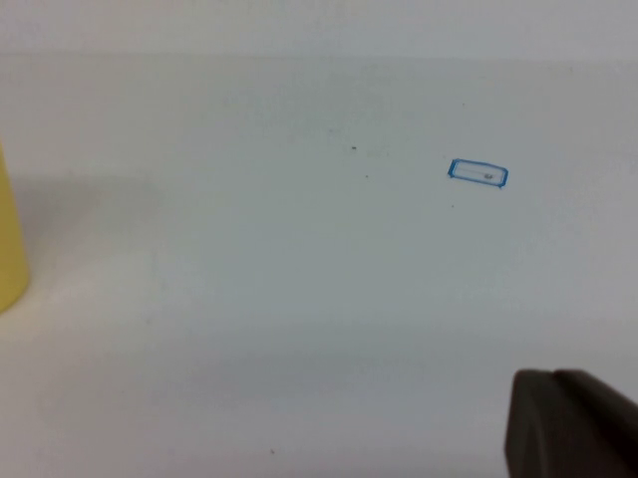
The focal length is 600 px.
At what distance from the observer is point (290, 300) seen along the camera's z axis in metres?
0.312

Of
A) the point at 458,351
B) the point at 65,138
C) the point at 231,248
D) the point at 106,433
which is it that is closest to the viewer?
the point at 106,433

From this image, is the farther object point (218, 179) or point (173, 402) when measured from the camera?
point (218, 179)

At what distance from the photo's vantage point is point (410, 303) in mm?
313

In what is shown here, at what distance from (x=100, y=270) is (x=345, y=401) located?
0.150 meters

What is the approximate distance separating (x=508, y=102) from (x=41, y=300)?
0.353 metres

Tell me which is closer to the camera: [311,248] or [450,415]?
[450,415]

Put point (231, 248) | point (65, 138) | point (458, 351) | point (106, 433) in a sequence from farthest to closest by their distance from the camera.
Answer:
point (65, 138) → point (231, 248) → point (458, 351) → point (106, 433)

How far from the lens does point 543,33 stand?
0.501 meters

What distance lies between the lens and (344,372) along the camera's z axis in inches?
11.07

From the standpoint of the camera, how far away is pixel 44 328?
0.967 feet

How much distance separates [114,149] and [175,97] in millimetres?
76

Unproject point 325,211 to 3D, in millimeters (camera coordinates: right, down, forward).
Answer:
(9, -21, 363)

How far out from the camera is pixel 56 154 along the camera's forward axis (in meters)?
0.396

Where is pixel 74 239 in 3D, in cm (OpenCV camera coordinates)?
(-13.3, -0.4, 34.0)

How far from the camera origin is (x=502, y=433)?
0.862 ft

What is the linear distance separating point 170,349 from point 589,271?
228mm

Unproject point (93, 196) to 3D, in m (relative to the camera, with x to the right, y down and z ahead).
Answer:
(-0.132, -0.030, 0.367)

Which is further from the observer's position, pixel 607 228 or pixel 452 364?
pixel 607 228

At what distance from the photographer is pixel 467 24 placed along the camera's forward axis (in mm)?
495

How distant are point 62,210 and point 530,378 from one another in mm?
314

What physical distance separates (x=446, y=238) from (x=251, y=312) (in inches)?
4.85

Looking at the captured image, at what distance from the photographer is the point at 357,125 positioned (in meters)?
0.433
